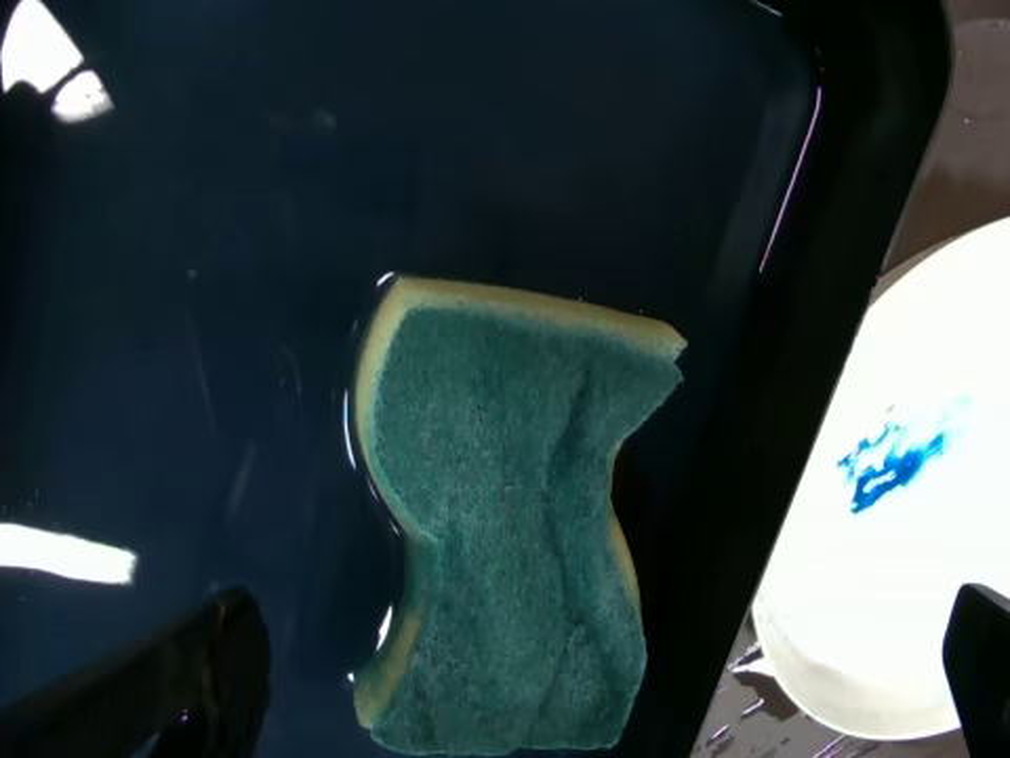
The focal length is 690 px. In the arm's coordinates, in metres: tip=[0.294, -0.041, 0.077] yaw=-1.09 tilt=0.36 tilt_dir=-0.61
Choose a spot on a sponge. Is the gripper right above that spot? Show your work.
Sponge: at (501, 506)
Spot straight below the gripper: (516, 461)
Offset right in the image ≈ -0.003 m
Offset up in the image ≈ -0.011 m
Image right, in the arm's axes = (cos(yaw), sin(yaw)) = (cos(-1.09), sin(-1.09)) = (0.462, -0.887)
Image up, in the arm's axes = (-sin(yaw), cos(yaw)) = (0.887, 0.462)
Move = offset right × image right + offset up × image up = -0.003 × (0.462, -0.887) + (-0.011) × (0.887, 0.462) = (-0.011, -0.002) m
Target = tip + move = (0.294, -0.041) + (-0.011, -0.002) = (0.283, -0.043) m
Distance to move = √((-0.011)² + (-0.002)²) = 0.011 m
Lined up (within 0.02 m)? 0.011 < 0.02, so yes
